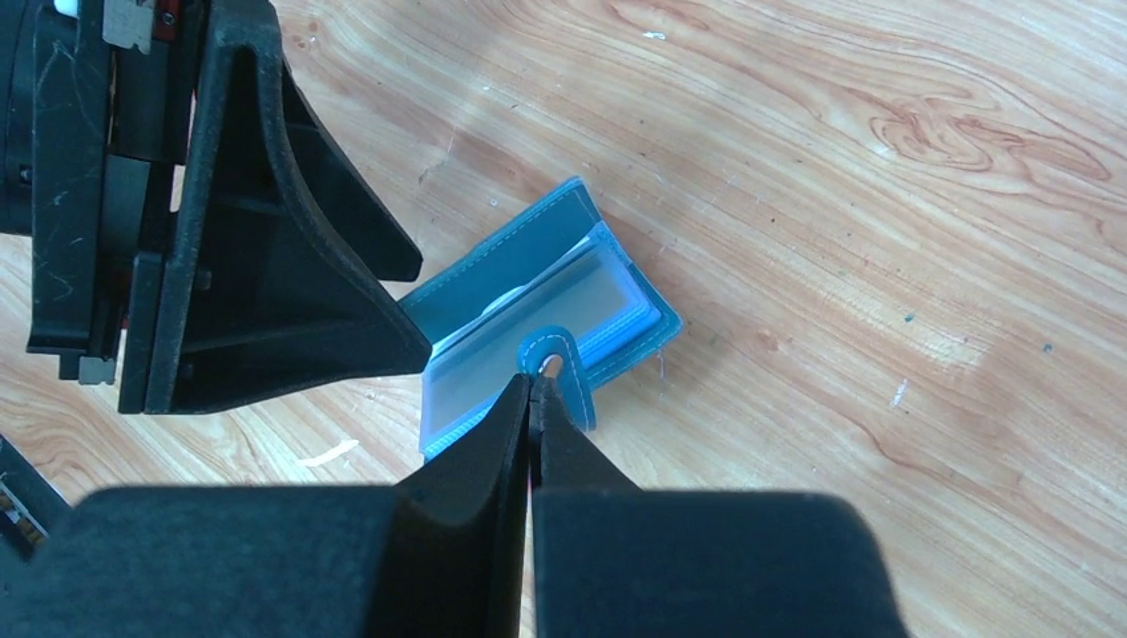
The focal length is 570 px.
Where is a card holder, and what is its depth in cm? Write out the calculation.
Pixel: (545, 295)
Edges: (422, 416), (634, 264)
Size in pixels = √((634 - 422)² + (416 - 264)²) = 261 px
True size ≈ 9.4 cm
Distance = focal length × true size / size in pixels = 570 × 9.4 / 261 = 20.5 cm
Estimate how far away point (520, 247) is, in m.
0.21
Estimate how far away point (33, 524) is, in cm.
30.2
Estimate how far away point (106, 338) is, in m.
0.13
